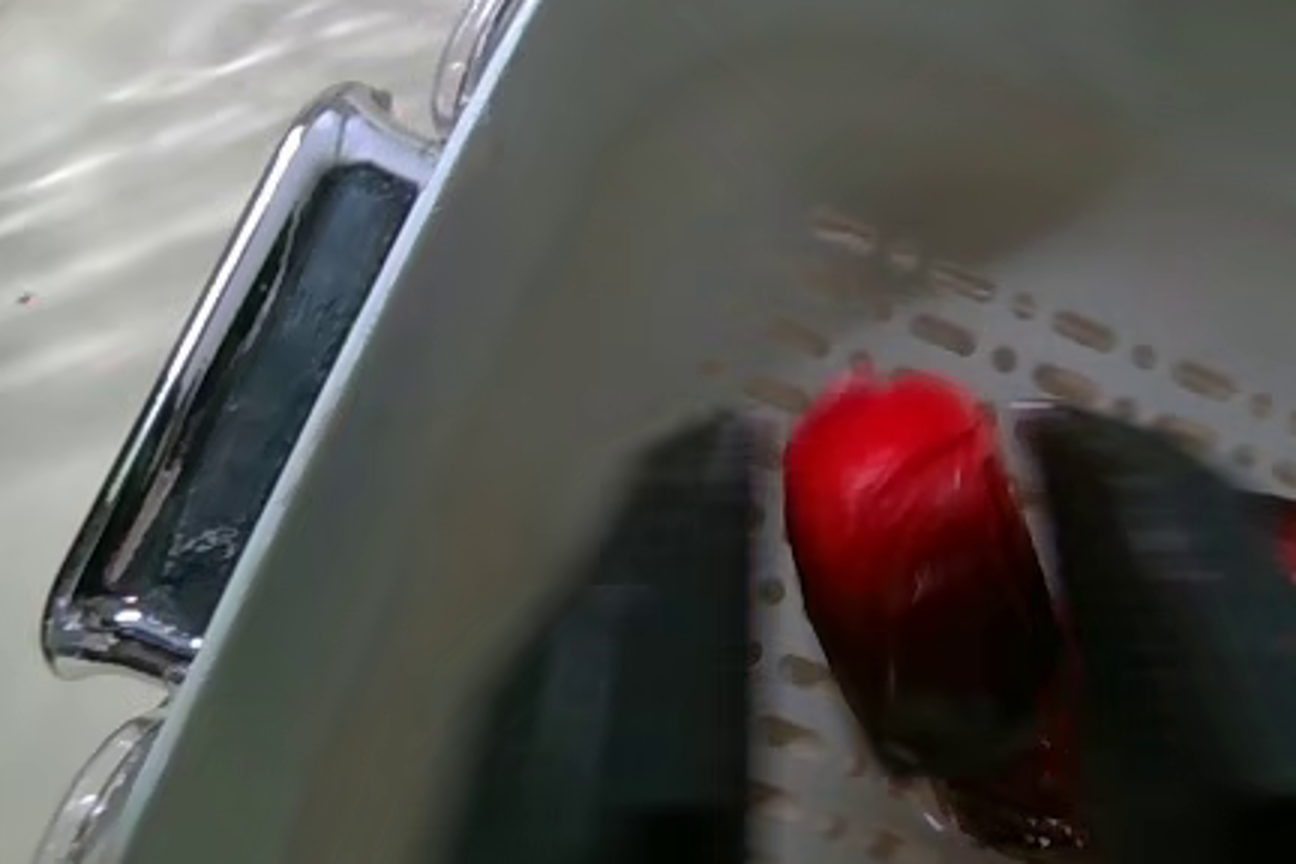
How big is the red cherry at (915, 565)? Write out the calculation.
Real span ≈ 3.4 cm
Opposite edges: (853, 376), (983, 769)
Span in pixels = √((983 − 853)² + (769 − 376)²) = 414 px
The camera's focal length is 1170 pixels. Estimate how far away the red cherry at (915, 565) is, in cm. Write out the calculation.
Distance from the camera = focal length × real span / span in pixels = 1170 × 3.4 / 414 = 9.6 cm
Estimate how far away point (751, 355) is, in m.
0.143
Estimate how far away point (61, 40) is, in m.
0.161
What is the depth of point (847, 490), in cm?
8.9
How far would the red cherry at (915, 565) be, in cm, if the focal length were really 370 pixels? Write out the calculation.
Distance from the camera = focal length × real span / span in pixels = 370 × 3.4 / 414 = 3.0 cm
